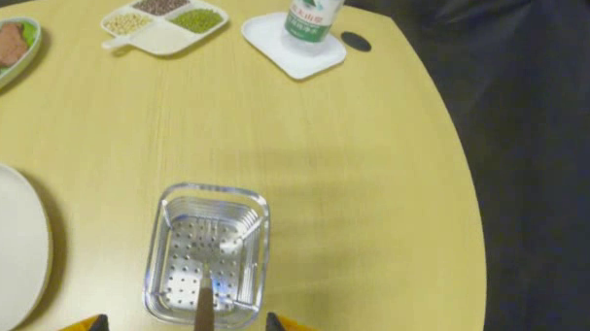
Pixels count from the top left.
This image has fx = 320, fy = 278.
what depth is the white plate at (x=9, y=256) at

The distance between the lens and the white plate at (x=9, y=256) is 8.4 inches.

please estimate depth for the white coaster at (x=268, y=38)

Measured from the camera, the white coaster at (x=268, y=38) is 17.7 inches away.

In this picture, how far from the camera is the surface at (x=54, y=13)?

The scene depth at the surface at (x=54, y=13) is 15.3 inches.

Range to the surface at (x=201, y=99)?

The surface at (x=201, y=99) lies at roughly 14.7 inches from the camera.

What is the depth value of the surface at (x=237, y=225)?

Seen from the camera, the surface at (x=237, y=225) lies at a depth of 11.2 inches.

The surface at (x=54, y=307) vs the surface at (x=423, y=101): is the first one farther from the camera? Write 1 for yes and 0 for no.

0

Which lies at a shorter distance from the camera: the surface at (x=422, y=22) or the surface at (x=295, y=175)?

Comparing the surface at (x=422, y=22) and the surface at (x=295, y=175), the smaller distance from the camera belongs to the surface at (x=295, y=175).

